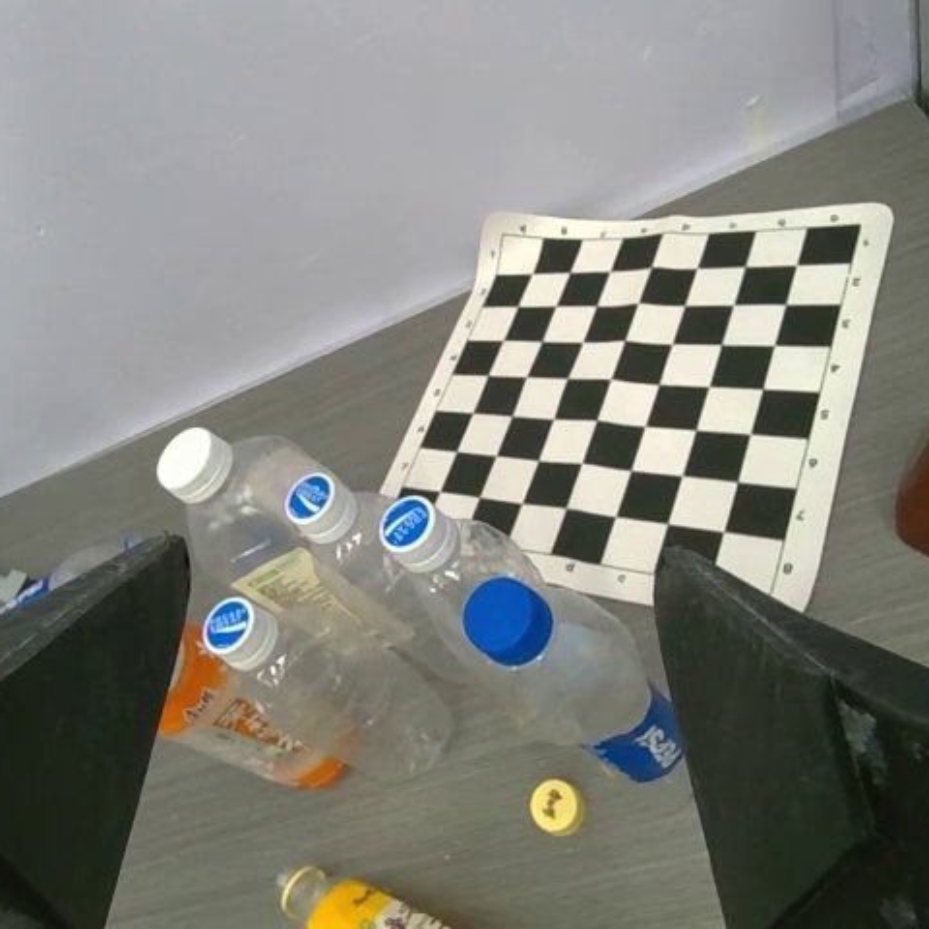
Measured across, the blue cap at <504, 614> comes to 3.3 centimetres.
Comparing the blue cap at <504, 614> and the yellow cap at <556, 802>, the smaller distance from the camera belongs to the blue cap.
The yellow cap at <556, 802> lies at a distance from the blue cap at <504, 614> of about 23.1 centimetres.
